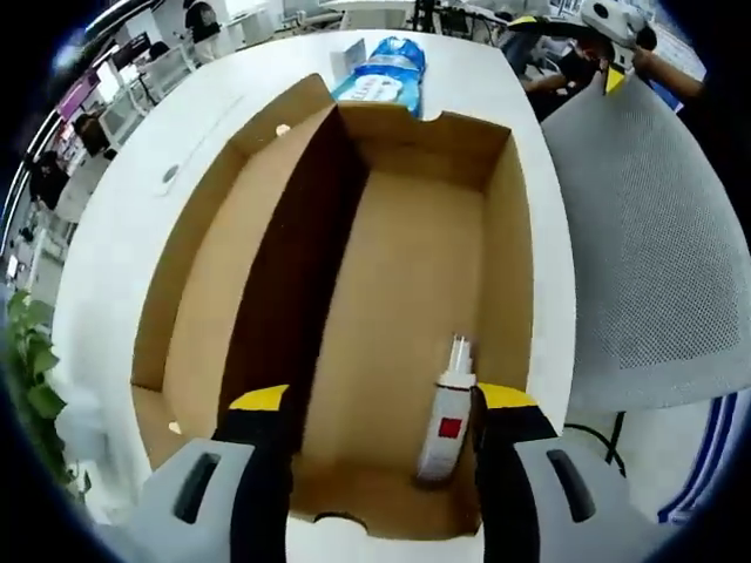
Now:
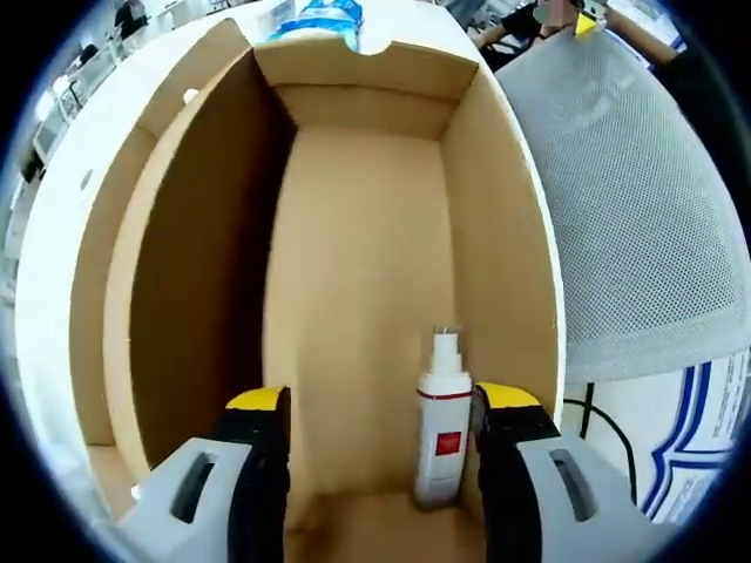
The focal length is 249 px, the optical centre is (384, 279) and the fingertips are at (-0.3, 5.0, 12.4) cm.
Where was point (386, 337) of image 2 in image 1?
[418, 338]
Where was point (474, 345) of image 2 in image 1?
[483, 352]
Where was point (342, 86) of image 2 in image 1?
[404, 142]
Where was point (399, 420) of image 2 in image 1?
[417, 406]
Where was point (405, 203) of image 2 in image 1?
[448, 241]
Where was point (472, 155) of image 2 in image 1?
[500, 208]
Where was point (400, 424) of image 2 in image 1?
[417, 409]
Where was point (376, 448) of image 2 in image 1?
[393, 426]
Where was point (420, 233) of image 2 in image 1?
[457, 265]
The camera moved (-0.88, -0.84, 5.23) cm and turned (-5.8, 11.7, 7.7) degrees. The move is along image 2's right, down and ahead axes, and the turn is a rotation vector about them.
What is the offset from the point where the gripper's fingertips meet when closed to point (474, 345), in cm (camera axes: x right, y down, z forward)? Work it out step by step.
Same point in image 1: (483, 352)
Lens distortion: too large to triangulate
Depth ≈ 13.4 cm
Right of the camera ≈ 5.2 cm
Down from the camera ≈ 3.8 cm
Offset = (right, down, depth) - fingertips = (5.2, 3.8, 13.4) - (-0.3, 5.0, 12.4) = (5.5, -1.2, 1.0) cm
Between the fingers? no
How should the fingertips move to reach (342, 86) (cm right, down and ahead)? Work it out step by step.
Same point in image 1: (404, 142)
Lens distortion: too large to triangulate
Depth ≈ 13.1 cm
Right of the camera ≈ -2.9 cm
Down from the camera ≈ -13.3 cm
Offset = (right, down, depth) - fingertips = (-2.9, -13.3, 13.1) - (-0.3, 5.0, 12.4) = (-2.6, -18.3, 0.7) cm
Between the fingers? no
